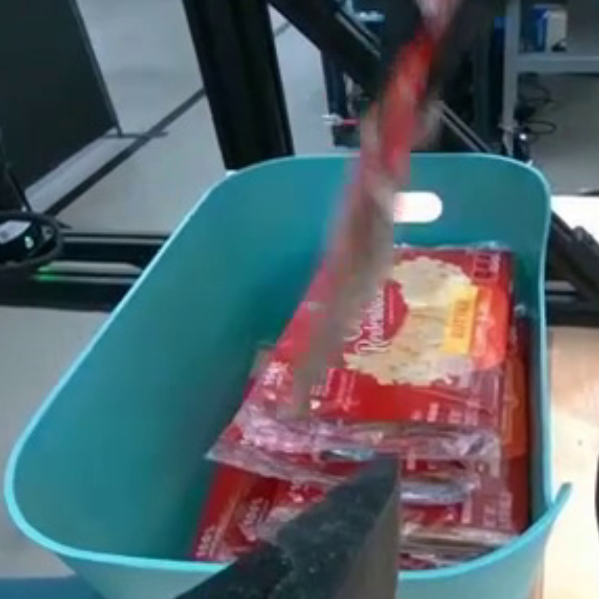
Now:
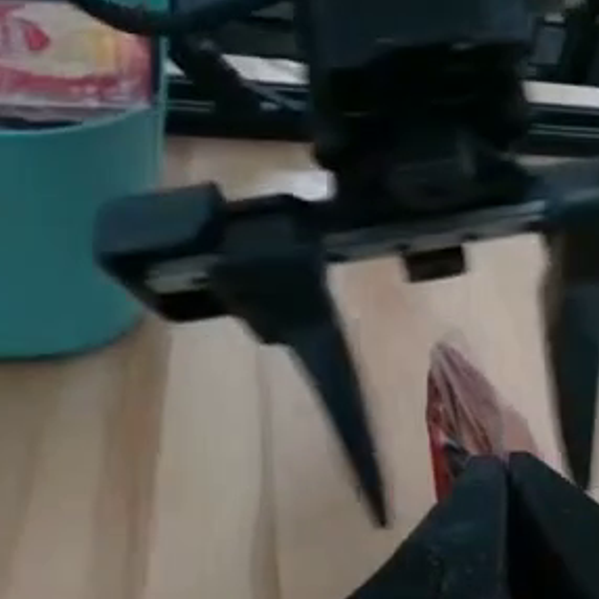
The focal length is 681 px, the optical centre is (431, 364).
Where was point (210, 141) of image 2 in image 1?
[573, 333]
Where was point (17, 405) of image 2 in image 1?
out of view
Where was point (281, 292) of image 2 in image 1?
moved
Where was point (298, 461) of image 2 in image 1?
out of view
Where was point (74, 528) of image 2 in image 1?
out of view
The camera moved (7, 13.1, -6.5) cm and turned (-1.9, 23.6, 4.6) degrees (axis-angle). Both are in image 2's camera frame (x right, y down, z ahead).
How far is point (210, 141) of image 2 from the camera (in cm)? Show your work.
Same point in image 1: (573, 333)
Lens distortion: small
With the camera's turn undone = (573, 333) rotated by (1.9, -23.6, -4.6) degrees = (285, 310)
Shift in y = 310 - 141 = 169 px
Pixels from centre = 310 - 364 = -54 px
Depth = (focal length * move down - pixels from centre * move ahead) / shift = (681 * 13.1 - (-54) * (-6.5)) / 169 = (8921.1 - 351) / 169 = 8570.1 / 169 = 50.7 cm
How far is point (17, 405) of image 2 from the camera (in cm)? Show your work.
Same point in image 1: out of view, so can't triangulate
Depth: about 28.9 cm
